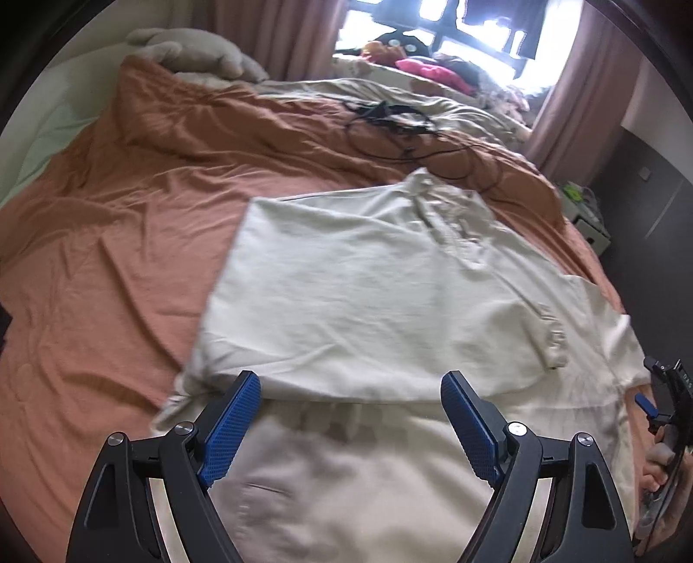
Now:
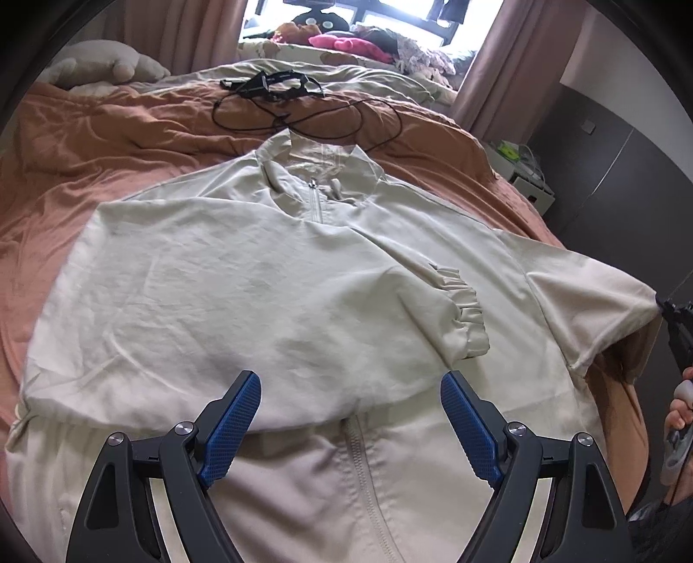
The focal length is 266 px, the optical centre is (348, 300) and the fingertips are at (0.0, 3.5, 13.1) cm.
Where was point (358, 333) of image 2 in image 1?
[500, 342]
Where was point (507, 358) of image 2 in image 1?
[574, 372]
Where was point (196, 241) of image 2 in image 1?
[382, 257]
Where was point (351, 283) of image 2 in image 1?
[495, 308]
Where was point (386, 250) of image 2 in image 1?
[510, 286]
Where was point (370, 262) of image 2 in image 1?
[503, 294]
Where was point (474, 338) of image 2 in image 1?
[560, 355]
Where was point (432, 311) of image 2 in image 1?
[541, 333]
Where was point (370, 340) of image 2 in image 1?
[506, 347]
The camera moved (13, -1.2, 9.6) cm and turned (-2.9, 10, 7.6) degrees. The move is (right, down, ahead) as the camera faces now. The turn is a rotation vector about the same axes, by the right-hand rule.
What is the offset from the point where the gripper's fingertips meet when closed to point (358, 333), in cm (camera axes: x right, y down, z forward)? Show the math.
Match in image 1: (500, 342)
Lens distortion: too large to triangulate
Depth by eye ≈ 21.9 cm
Right of the camera = (x - centre x) × depth / focal length = (358 - 348) × 21.9 / 266 = 0.8 cm
Down from the camera = (y - centre y) × depth / focal length = (333 - 300) × 21.9 / 266 = 2.7 cm
Offset = (right, down, depth) - fingertips = (0.8, 2.7, 21.9) - (0.0, 3.5, 13.1) = (0.8, -0.8, 8.8) cm
Would the fingertips close on that exact spot? no
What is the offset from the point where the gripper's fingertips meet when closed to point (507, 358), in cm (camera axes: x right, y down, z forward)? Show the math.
Match in image 1: (574, 372)
Lens distortion: too large to triangulate
Depth by eye ≈ 25.8 cm
Right of the camera ≈ 18.1 cm
Down from the camera ≈ 6.6 cm
Offset = (right, down, depth) - fingertips = (18.1, 6.6, 25.8) - (0.0, 3.5, 13.1) = (18.1, 3.1, 12.7) cm
Would the fingertips close on that exact spot? no
